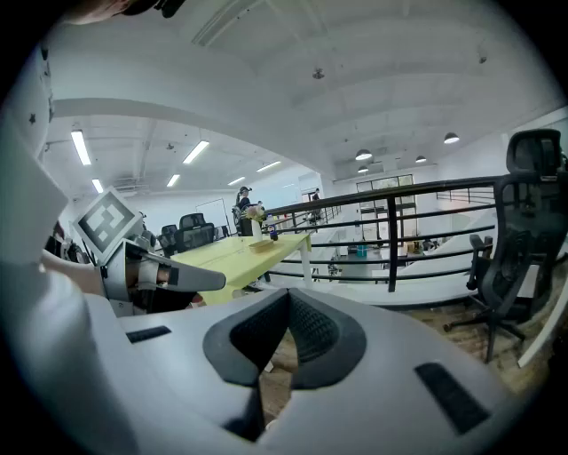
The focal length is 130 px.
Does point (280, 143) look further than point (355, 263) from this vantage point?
Yes

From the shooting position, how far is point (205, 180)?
5.349 meters

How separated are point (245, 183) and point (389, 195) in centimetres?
652.0

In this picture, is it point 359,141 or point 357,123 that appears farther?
point 359,141

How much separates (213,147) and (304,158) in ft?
9.819

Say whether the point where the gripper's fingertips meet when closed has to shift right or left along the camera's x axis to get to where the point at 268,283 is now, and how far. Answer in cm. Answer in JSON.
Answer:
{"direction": "left", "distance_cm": 22.8}

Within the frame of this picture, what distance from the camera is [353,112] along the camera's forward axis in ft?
9.490

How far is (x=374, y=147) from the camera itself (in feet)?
14.151

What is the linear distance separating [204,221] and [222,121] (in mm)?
1279

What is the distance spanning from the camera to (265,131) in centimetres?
204.9

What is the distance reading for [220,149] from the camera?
3.948 m

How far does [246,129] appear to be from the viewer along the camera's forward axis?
1683 millimetres

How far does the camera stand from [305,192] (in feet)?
19.425

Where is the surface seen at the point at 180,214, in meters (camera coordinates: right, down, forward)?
(-4.411, -0.418, 4.732)

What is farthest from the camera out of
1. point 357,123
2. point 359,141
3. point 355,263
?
point 359,141

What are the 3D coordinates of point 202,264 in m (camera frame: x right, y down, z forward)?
(-0.547, 0.259, 0.775)

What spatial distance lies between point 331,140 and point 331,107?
1.471 meters

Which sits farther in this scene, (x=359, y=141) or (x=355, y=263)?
(x=359, y=141)

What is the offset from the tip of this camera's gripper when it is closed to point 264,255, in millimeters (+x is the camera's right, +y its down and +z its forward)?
(-124, 126, 654)

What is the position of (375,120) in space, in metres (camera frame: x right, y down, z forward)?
(2.734, -3.197, 3.040)

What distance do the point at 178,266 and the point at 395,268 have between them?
1.321m

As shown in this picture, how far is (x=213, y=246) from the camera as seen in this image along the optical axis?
1.304 m

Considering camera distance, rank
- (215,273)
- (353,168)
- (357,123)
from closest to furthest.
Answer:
(215,273) → (357,123) → (353,168)

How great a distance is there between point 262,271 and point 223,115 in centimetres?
185.0

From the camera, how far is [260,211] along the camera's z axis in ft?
3.427

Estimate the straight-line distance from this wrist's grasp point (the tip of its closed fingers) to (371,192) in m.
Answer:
1.060

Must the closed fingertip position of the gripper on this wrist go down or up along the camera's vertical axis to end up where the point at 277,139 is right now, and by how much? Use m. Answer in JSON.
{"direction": "up", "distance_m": 1.689}
